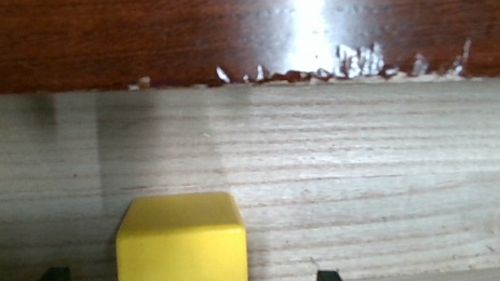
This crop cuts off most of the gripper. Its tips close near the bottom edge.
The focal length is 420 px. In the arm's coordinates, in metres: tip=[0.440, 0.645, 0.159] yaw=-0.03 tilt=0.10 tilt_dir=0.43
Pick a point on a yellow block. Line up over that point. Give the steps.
Yellow block: at (180, 242)
Going straight down, the gripper lands at: (197, 280)
Offset right in the picture ≈ -0.007 m
Offset up in the picture ≈ 0.017 m
Picture right, in the arm's axes = (cos(yaw), sin(yaw)) = (cos(-0.03), sin(-0.03)) = (1.000, -0.030)
Picture up, in the arm's axes = (-sin(yaw), cos(yaw)) = (0.030, 1.000)
Move = offset right × picture right + offset up × picture up = -0.007 × (1.000, -0.030) + 0.017 × (0.030, 1.000) = (-0.006, 0.017) m
New position = tip + move = (0.440, 0.645) + (-0.006, 0.017) = (0.434, 0.662) m
Distance to move = √((-0.006)² + 0.017²) = 0.018 m
Lined up before moving (within 0.02 m)? 0.018 < 0.02, so yes
